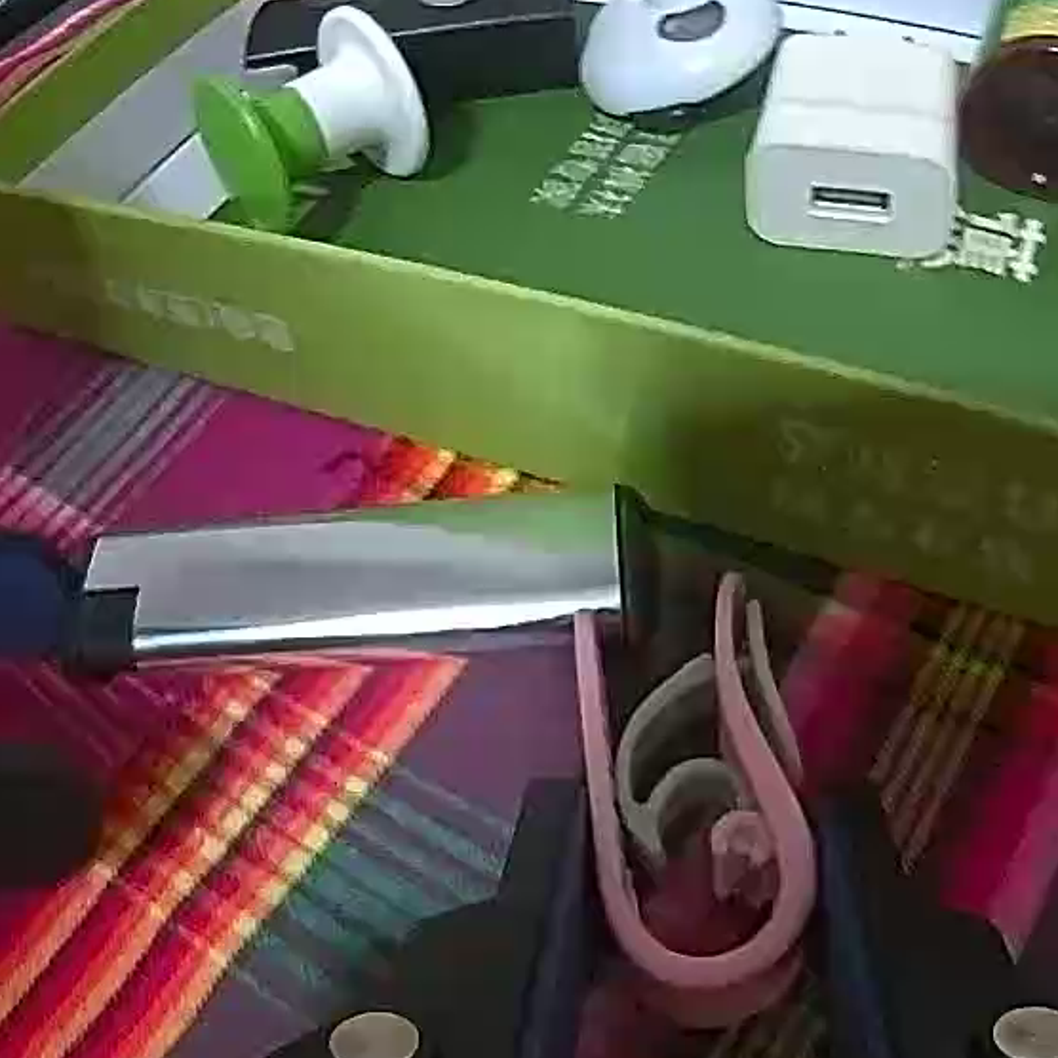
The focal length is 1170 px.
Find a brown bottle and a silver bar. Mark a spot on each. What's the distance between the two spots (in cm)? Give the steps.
Brown bottle: at (1051, 107), depth ~ 17.9 cm
Silver bar: at (436, 571), depth ~ 14.1 cm
Offset across the image ~ 11.7 cm
Depth offset = 17.9 - 14.1 = 3.8 cm
Straight-line distance = sqrt(offset across the image**2 + depth offset**2) = sqrt(11.7**2 + 3.8**2) = 12.3 cm
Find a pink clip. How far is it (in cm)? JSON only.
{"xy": [765, 838], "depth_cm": 11.4}
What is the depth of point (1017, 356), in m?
0.17
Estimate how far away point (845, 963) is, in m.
0.09
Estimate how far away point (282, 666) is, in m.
0.14
